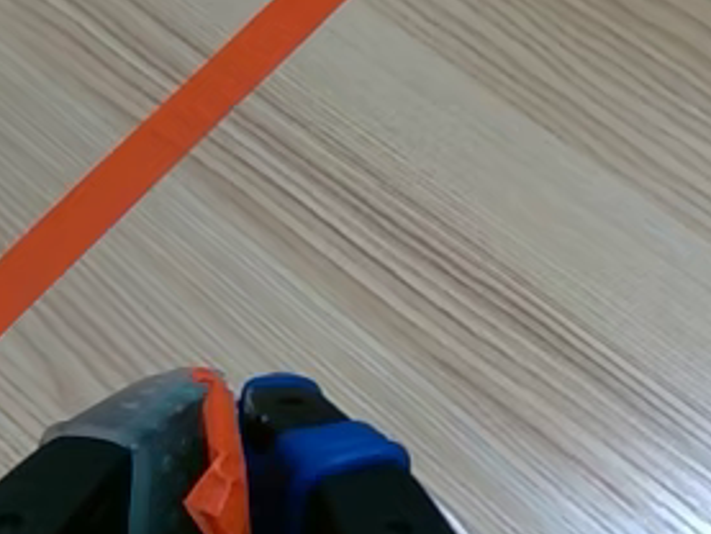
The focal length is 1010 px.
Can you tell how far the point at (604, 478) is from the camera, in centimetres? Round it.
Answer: Approximately 29 cm.
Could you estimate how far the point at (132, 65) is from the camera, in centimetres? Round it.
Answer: Approximately 36 cm.
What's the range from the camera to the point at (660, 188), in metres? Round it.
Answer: Approximately 0.33 m.
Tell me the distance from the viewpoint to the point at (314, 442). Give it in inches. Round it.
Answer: Approximately 4 in.
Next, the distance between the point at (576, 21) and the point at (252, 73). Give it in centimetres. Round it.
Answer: Approximately 11 cm.
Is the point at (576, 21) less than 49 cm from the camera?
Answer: Yes.
